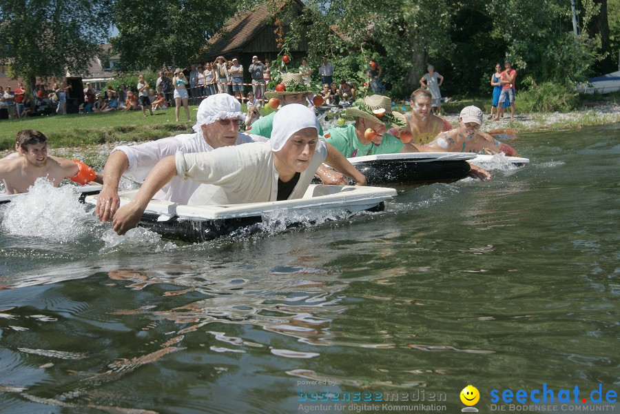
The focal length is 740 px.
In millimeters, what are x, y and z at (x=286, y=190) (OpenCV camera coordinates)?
(-196, -139, 6117)

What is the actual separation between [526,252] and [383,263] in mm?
961

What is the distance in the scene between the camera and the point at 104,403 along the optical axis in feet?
8.91

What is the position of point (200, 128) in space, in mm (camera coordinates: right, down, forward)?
(-974, -697, 6633)

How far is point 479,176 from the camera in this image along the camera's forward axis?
951 centimetres

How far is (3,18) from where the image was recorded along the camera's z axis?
116ft

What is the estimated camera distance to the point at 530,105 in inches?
882

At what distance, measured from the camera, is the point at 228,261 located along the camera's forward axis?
17.0 feet

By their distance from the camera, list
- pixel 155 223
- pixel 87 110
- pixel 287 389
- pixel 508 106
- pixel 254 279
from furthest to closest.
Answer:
pixel 87 110 > pixel 508 106 > pixel 155 223 > pixel 254 279 > pixel 287 389

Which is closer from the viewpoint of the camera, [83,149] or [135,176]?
[135,176]

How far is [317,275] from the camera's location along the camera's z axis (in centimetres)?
450

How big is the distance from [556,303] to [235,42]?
3834 centimetres

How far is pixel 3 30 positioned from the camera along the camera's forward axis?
113ft

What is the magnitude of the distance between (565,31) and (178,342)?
87.7ft

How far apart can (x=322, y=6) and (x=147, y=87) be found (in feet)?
21.1

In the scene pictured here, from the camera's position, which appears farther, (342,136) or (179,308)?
(342,136)

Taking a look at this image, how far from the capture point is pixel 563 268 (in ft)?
14.4

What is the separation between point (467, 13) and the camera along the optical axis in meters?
29.4

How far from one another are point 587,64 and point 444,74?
7408 mm

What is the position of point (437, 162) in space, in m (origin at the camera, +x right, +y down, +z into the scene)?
(1.57, -0.55, 9.16)

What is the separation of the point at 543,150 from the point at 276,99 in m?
6.18

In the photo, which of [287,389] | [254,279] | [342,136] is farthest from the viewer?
[342,136]
